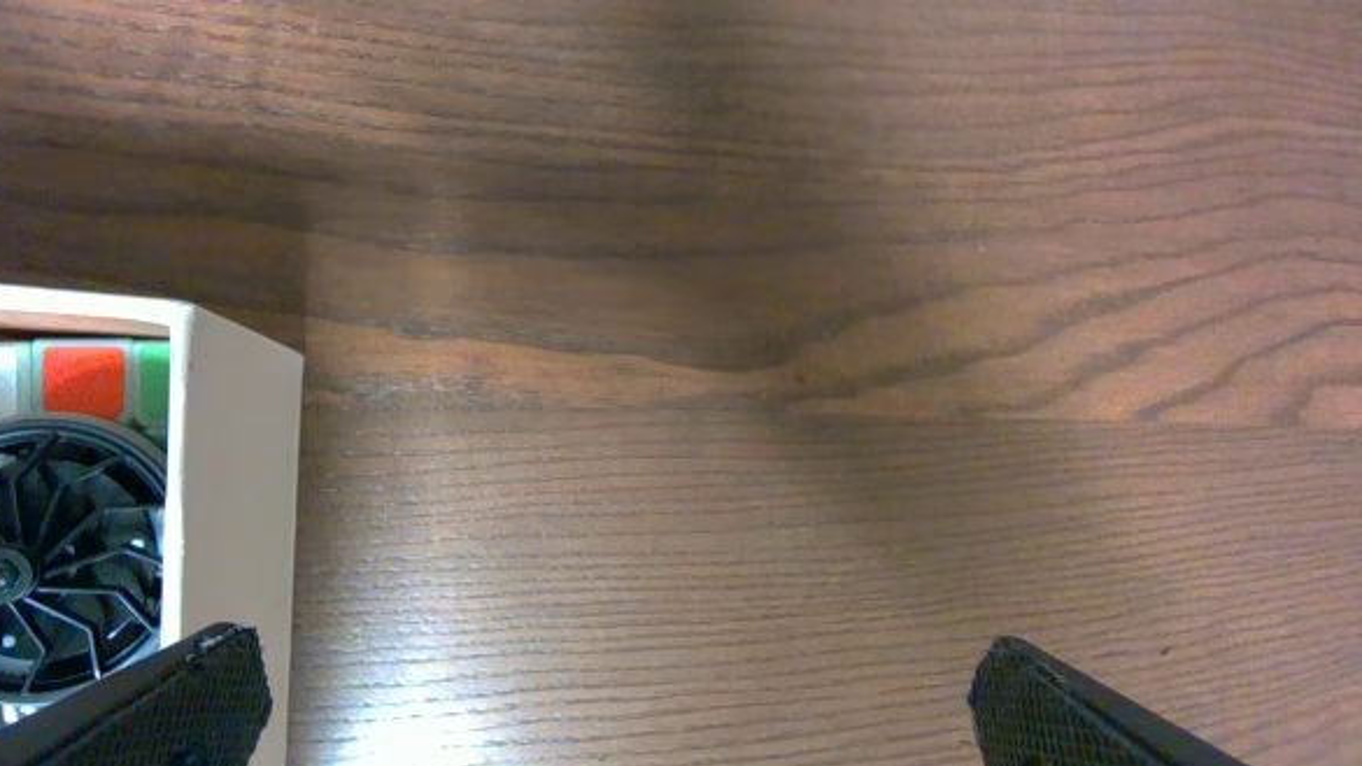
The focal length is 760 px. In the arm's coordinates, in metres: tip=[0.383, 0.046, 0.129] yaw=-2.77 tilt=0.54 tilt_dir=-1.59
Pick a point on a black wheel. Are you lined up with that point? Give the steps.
Black wheel: at (19, 548)
Where the gripper would land: (509, 561)
Gap right in the picture ≈ -0.091 m
Gap up in the picture ≈ 0.014 m
Picture right, in the arm's axes = (cos(yaw), sin(yaw)) = (cos(-2.77), sin(-2.77)) = (-0.932, -0.363)
Picture up, in the arm's axes = (-sin(yaw), cos(yaw)) = (0.363, -0.932)
Move = gap right · picture right + gap up · picture up = -0.091 · (-0.932, -0.363) + 0.014 · (0.363, -0.932) = (0.090, 0.020) m
Target = tip + move = (0.383, 0.046) + (0.090, 0.020) = (0.473, 0.066) m
Distance to move = √(0.090² + 0.020²) = 0.092 m
Lined up (within 0.02 m)? 0.092 ≥ 0.02, so no
